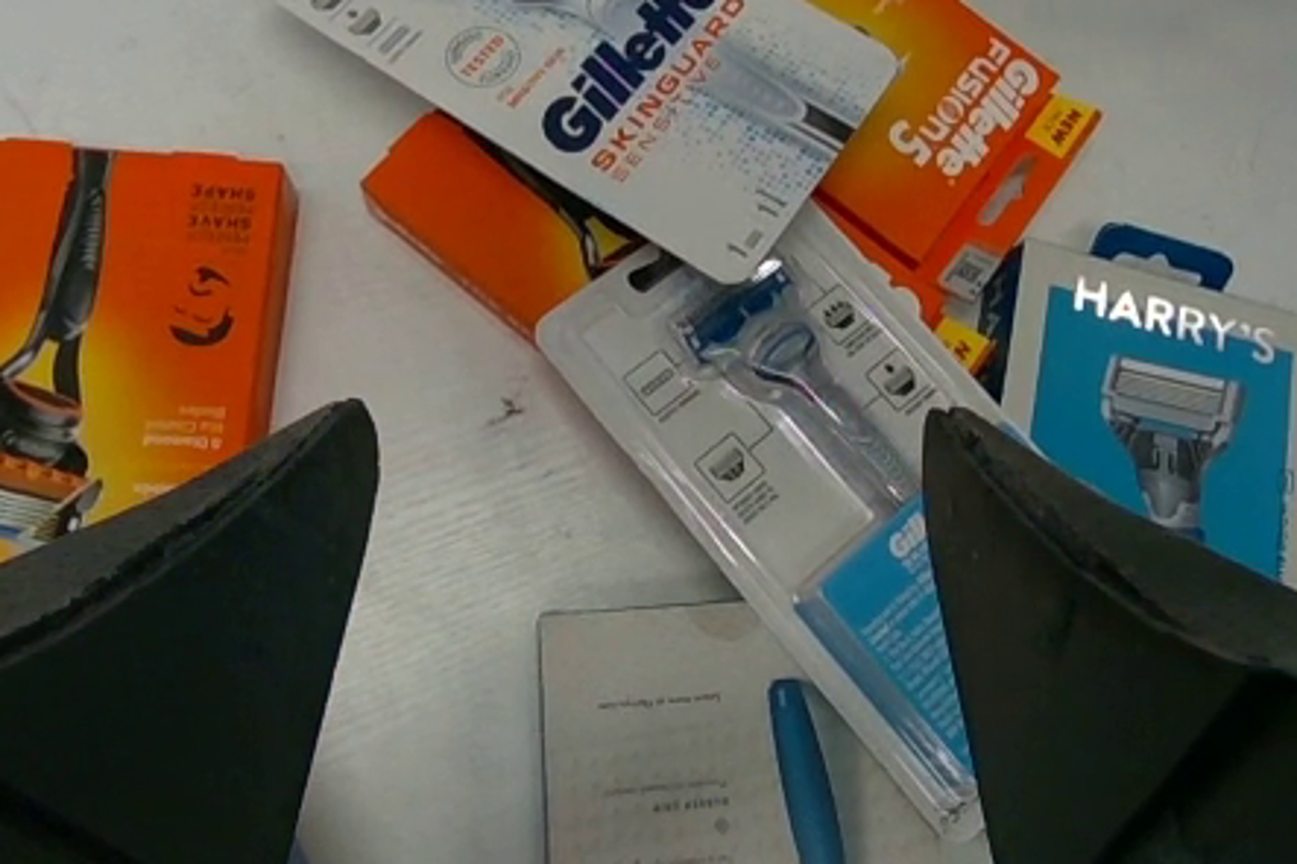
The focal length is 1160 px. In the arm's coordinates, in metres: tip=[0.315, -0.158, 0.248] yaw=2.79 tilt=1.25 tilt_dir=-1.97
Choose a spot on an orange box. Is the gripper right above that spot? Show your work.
Orange box: pixel (77, 335)
Where the gripper would land: (561, 605)
Offset right in the picture ≈ -0.150 m
Offset up in the picture ≈ 0.070 m
Picture right, in the arm's axes = (cos(yaw), sin(yaw)) = (cos(2.79), sin(2.79)) = (-0.939, 0.344)
Picture up, in the arm's axes = (-sin(yaw), cos(yaw)) = (-0.344, -0.939)
Move = offset right × picture right + offset up × picture up = -0.150 × (-0.939, 0.344) + 0.070 × (-0.344, -0.939) = (0.117, -0.117) m
New position = tip + move = (0.315, -0.158) + (0.117, -0.117) = (0.432, -0.275) m
Distance to move = √(0.117² + (-0.117)²) = 0.165 m
Lined up (within 0.02 m)? 0.165 ≥ 0.02, so no
